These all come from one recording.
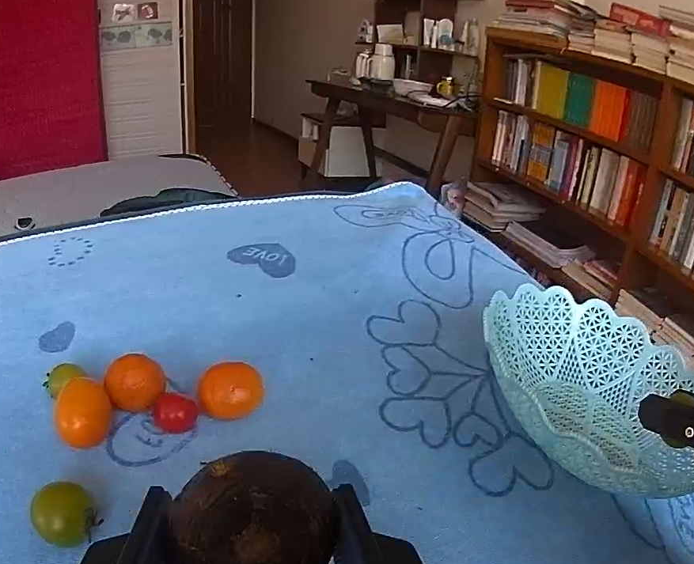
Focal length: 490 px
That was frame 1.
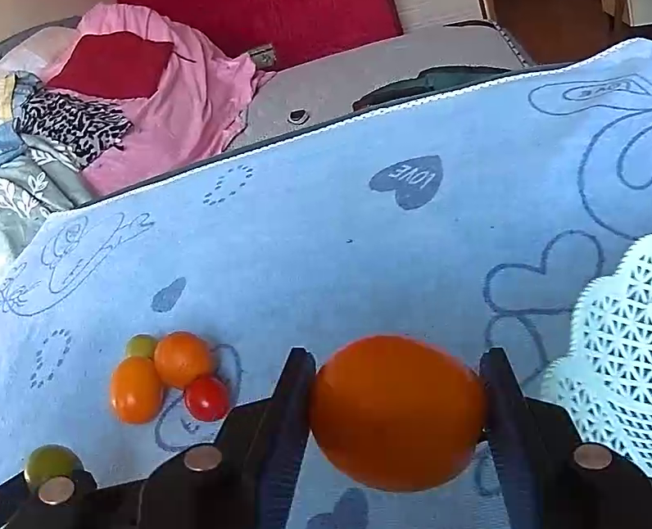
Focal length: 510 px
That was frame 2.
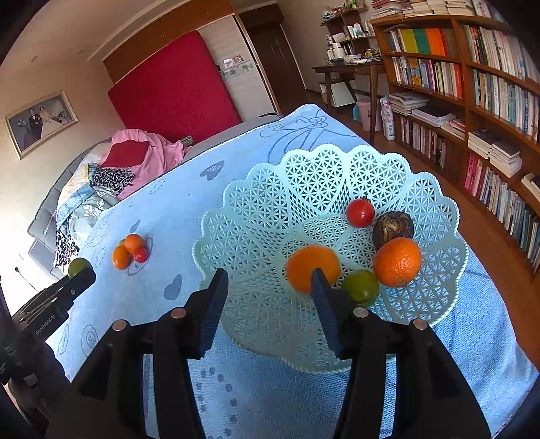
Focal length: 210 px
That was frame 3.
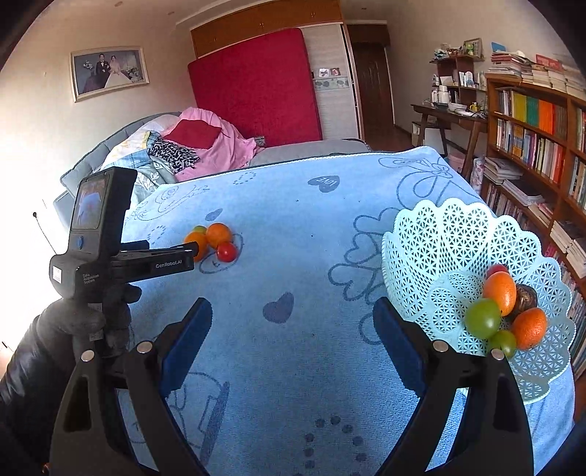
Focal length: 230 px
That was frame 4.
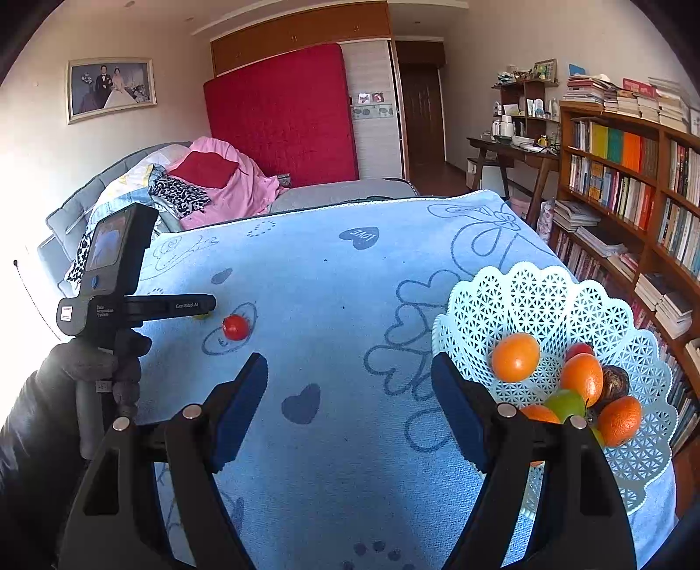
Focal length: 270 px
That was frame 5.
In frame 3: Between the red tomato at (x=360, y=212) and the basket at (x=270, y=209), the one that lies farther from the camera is the basket.
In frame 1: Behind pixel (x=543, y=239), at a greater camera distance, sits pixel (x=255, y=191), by 1.33 m.
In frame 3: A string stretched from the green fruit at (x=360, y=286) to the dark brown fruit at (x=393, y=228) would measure 0.06 m.
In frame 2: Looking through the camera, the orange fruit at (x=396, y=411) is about 0.10 m away.
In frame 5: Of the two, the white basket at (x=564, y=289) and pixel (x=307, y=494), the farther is the white basket at (x=564, y=289).
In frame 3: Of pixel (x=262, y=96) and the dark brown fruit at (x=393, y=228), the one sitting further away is pixel (x=262, y=96).
